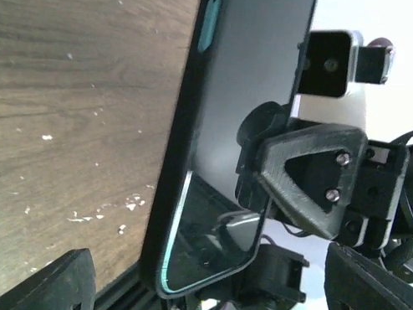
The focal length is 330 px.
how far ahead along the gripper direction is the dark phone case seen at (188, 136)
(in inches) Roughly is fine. 1
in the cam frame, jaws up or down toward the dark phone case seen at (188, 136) up
